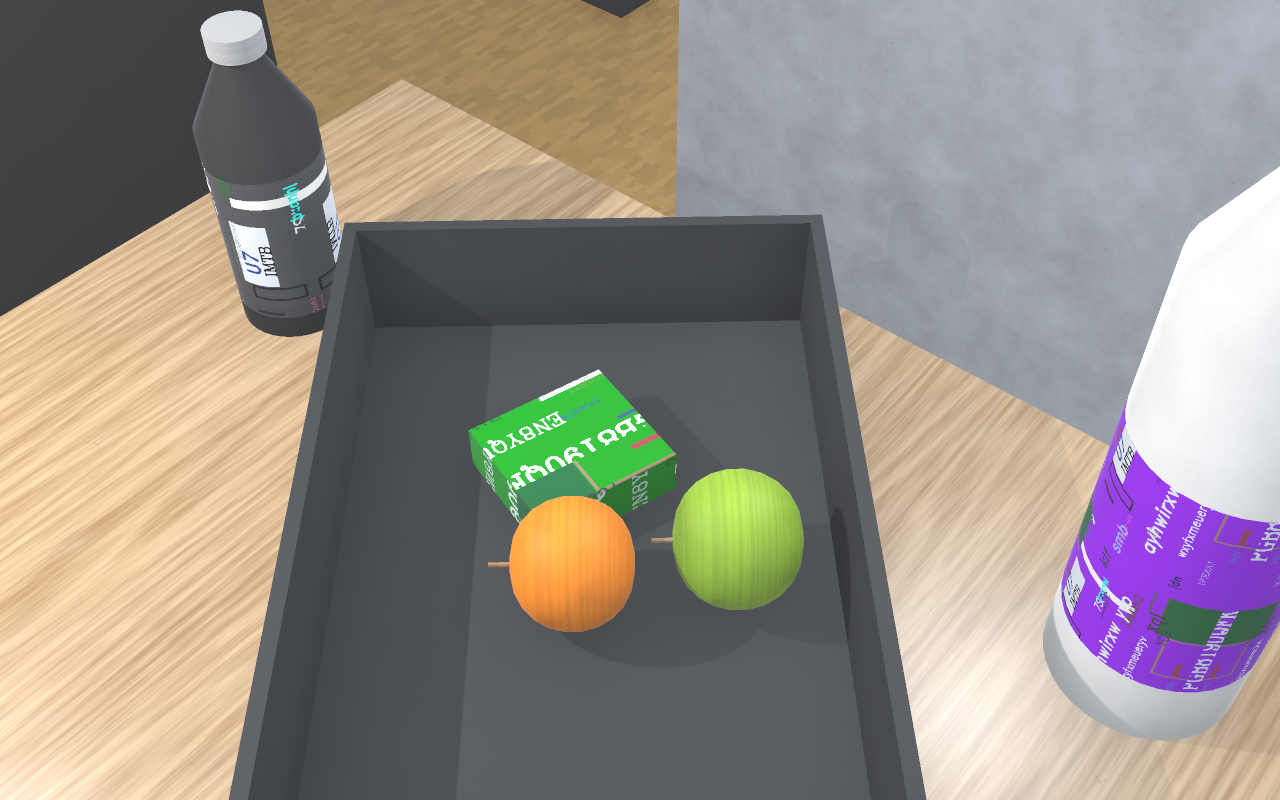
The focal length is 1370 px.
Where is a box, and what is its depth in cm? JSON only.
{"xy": [574, 450], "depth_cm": 69.0}
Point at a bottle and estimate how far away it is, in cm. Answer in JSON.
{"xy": [266, 180], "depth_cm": 71.3}
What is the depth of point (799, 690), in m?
0.626
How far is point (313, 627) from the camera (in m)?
0.624
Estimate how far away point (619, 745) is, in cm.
60.7
